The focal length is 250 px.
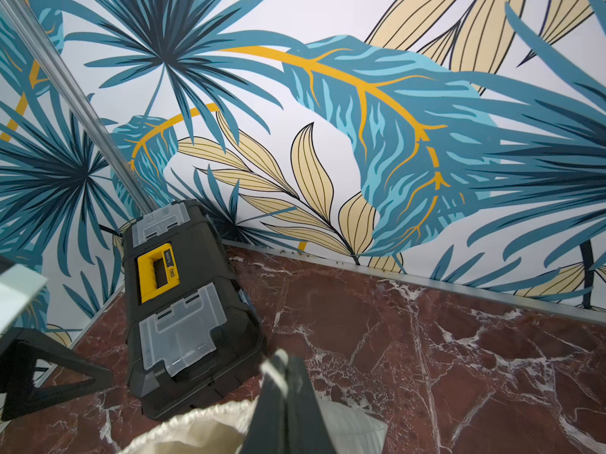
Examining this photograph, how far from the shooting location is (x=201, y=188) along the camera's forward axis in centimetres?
67.5

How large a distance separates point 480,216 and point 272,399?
21.17 inches

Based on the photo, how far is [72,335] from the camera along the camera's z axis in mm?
651

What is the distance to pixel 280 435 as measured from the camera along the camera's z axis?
62 millimetres

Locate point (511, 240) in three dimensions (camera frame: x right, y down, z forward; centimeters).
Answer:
(38.5, 2.3, 50.5)

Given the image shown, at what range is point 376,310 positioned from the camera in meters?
0.572

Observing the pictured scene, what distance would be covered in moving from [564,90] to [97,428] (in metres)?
0.904

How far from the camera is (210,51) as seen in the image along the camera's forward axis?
0.432m

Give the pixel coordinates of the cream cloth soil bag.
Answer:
[202,431]

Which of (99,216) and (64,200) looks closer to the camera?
(64,200)

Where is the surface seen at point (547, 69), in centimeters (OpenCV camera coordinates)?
(29.9, -18.1, 33.5)

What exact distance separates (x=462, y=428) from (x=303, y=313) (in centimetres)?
31.9

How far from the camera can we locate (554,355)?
0.485 meters

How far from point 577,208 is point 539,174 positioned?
0.085 m

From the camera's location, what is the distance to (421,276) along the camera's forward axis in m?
0.636

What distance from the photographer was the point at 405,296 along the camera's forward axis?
0.587 m

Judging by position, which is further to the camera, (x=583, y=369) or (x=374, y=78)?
(x=583, y=369)

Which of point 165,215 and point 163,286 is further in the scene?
point 165,215
